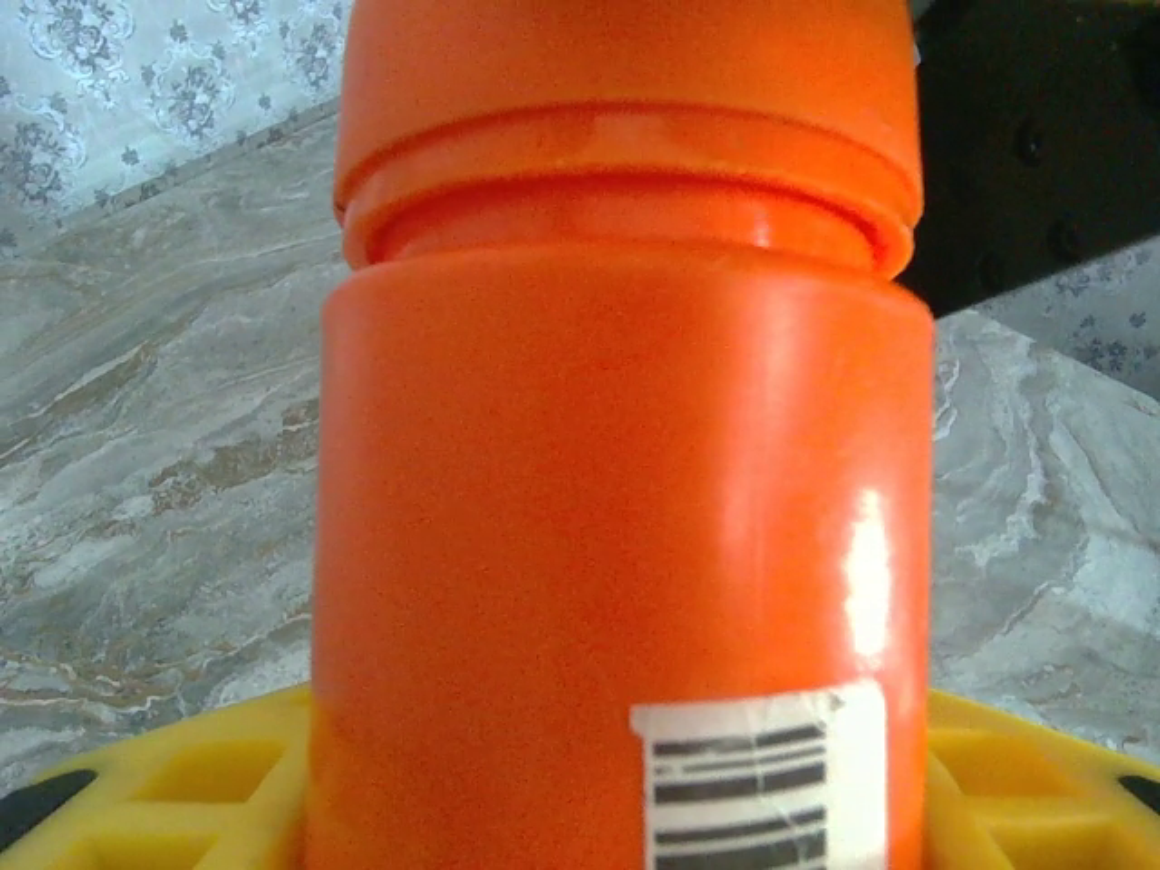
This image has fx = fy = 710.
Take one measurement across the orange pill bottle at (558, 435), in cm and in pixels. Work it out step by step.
Actual size ≈ 5.0 cm
Edge pixels: (321, 435), (932, 435)
Size in the image = 932 - 321 = 611 px
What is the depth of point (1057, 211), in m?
0.10
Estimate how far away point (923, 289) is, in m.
0.13
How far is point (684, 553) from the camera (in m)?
0.05
